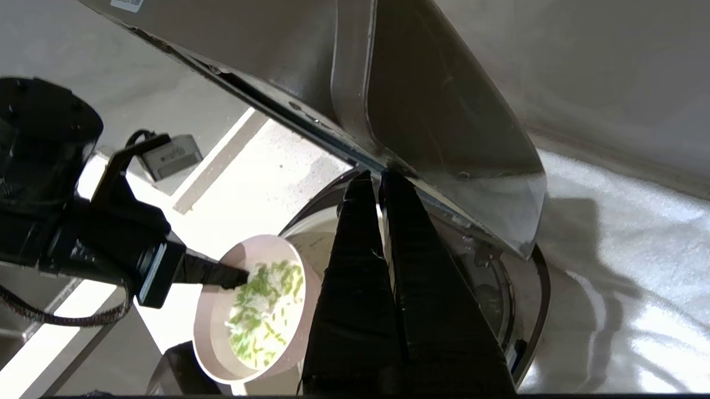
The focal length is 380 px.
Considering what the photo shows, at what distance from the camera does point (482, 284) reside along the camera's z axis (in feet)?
1.005

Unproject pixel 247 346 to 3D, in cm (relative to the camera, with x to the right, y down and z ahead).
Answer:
(-10.4, 14.2, 36.1)

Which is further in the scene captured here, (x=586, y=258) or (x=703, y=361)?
(x=586, y=258)

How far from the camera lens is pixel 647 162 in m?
0.410

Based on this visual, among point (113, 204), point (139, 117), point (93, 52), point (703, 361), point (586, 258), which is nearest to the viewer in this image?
point (113, 204)

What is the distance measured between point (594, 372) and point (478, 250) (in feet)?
0.611

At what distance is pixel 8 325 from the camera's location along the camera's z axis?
1.119 metres

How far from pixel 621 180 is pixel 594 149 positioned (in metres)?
0.047

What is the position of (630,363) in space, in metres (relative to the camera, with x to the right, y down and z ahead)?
(0.259, 0.155, 0.354)

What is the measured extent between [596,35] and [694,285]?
254 mm

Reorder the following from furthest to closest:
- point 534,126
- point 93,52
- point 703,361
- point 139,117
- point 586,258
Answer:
point 139,117
point 93,52
point 534,126
point 586,258
point 703,361

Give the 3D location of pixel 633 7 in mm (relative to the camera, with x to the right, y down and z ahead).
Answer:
(211, -146, 284)

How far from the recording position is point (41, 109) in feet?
0.728

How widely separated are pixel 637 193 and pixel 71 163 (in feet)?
1.702

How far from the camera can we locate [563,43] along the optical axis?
0.350 meters

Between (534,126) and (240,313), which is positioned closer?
(240,313)

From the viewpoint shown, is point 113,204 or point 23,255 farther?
point 113,204

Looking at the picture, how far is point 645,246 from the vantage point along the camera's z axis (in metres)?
0.389

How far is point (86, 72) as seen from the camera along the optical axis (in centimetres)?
58.0

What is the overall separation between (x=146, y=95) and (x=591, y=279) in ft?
2.357

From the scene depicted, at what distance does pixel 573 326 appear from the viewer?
0.388 m

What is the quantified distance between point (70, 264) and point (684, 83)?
1.596ft

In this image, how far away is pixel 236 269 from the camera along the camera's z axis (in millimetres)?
382
